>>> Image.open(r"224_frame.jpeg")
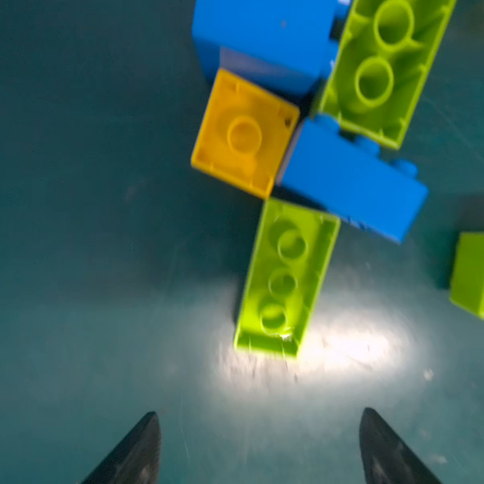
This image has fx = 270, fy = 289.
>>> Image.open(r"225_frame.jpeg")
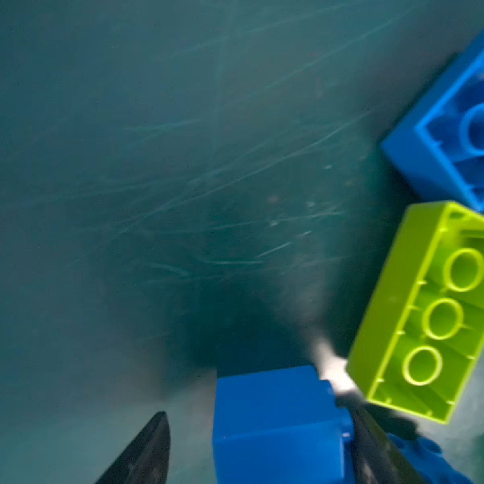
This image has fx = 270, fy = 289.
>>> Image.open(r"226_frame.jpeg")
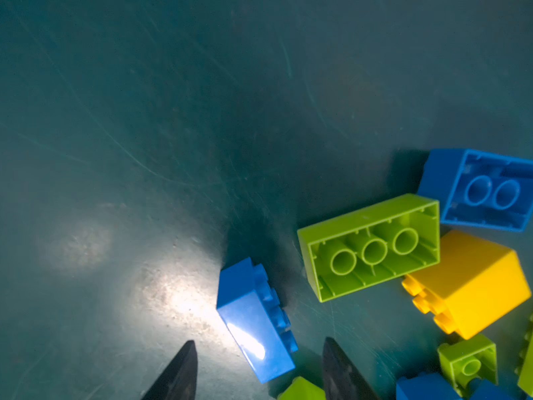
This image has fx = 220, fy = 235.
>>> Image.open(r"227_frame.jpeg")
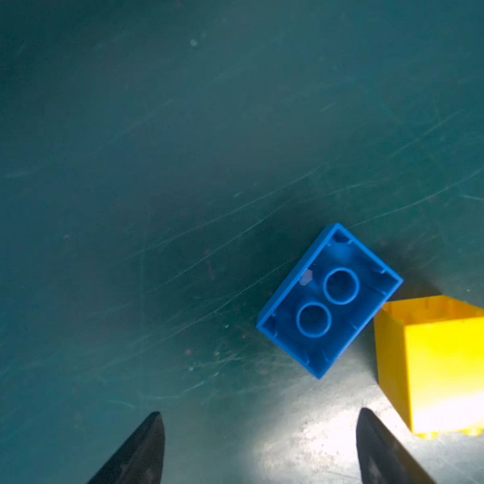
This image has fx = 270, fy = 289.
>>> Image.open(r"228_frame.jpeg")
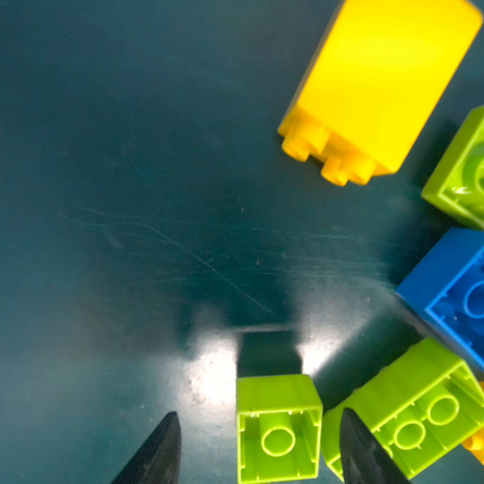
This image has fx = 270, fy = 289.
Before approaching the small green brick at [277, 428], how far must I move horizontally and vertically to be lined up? The offset is 0.7 cm right and 0.9 cm down.
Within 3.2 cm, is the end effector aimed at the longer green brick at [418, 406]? No.
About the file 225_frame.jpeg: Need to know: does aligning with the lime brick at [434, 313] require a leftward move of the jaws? No.
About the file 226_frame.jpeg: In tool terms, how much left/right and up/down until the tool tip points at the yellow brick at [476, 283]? Jog 10.7 cm right and 1.2 cm up.
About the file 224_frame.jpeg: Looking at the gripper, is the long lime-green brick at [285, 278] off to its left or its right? The long lime-green brick at [285, 278]? right.
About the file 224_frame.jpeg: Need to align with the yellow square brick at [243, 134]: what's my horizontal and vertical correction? Shift 0.5 cm left and 8.2 cm up.
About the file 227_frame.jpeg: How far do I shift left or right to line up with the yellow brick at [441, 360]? 6.5 cm right, more or less.
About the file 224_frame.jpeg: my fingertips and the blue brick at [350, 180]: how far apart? The gap is 8.3 cm.
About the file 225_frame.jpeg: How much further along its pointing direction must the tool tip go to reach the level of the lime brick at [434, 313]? Close to 1.4 cm.
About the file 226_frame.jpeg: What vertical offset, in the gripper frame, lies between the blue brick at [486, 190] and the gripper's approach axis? Just 5.0 cm up.
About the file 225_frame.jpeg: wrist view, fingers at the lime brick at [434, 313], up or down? I'd say up.
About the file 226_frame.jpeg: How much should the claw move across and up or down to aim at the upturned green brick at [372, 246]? The offset is 5.9 cm right and 2.3 cm up.
